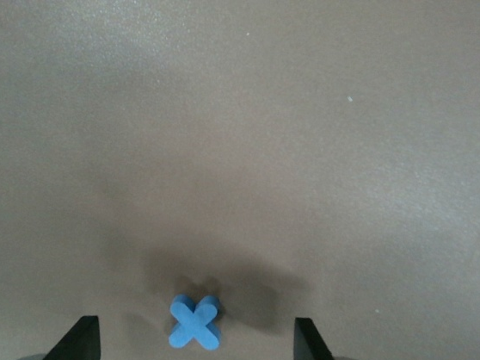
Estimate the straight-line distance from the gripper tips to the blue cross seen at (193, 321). 1.4 cm
